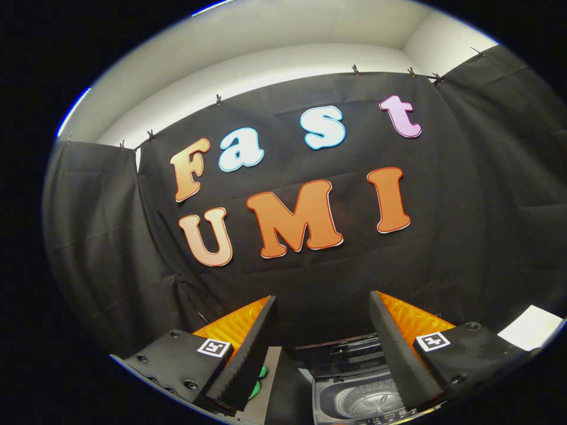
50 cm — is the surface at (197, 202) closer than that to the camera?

Nope

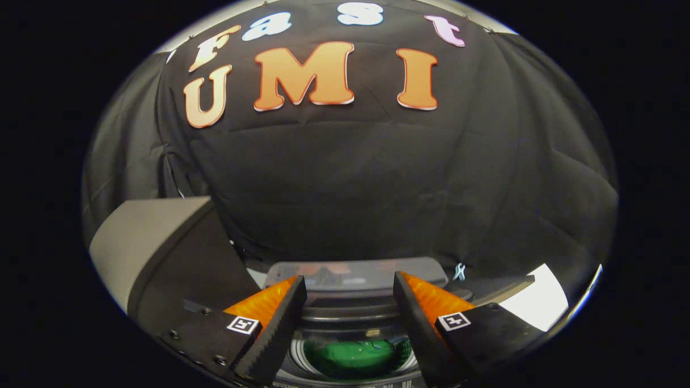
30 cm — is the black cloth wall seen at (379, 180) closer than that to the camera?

Nope

